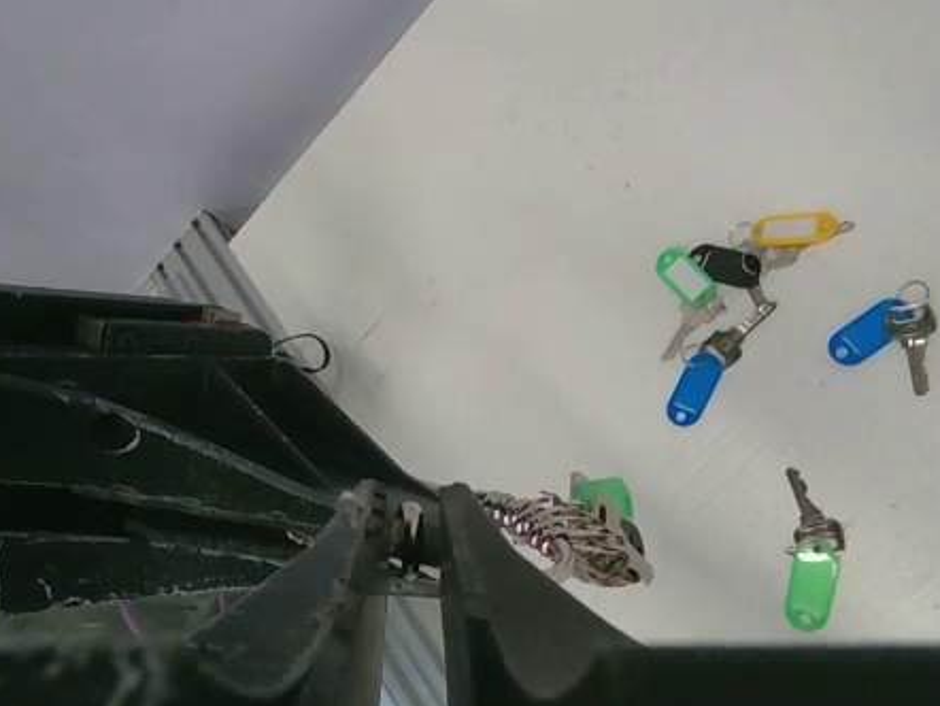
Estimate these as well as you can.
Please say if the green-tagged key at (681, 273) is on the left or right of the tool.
Confirmed: right.
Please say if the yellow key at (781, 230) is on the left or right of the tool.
Confirmed: right.
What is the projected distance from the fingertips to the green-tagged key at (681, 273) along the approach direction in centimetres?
About 32.2 cm along the axis.
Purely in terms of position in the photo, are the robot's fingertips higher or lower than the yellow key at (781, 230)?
The robot's fingertips are lower in the photo.
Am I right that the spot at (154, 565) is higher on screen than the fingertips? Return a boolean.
False.
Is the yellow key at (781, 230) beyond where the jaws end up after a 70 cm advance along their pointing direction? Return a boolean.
false
